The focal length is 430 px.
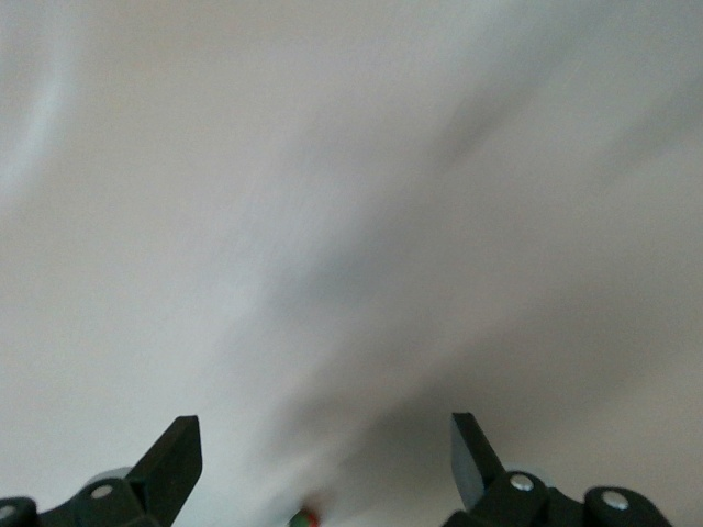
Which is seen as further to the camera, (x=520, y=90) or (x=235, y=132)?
(x=235, y=132)

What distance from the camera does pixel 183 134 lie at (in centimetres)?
21.0

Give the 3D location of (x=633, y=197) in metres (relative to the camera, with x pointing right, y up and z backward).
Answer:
(0.113, 0.028, -0.171)

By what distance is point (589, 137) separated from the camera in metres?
0.168

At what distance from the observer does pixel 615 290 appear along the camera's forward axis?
0.182 metres

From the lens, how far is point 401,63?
0.576 ft

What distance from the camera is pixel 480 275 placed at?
193 mm

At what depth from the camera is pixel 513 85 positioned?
16.9cm

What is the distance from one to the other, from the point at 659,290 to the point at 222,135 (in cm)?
20.8

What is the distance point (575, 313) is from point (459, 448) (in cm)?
9.4

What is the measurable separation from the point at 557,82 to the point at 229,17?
0.141 m

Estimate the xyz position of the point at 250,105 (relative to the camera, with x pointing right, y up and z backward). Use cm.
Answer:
(-4.8, 7.4, -19.7)

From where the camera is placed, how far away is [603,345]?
19.0cm

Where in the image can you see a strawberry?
[307,516]

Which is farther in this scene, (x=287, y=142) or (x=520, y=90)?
(x=287, y=142)

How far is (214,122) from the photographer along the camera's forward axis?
0.204 m

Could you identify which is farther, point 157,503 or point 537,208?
point 537,208

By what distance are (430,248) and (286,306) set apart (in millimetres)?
81
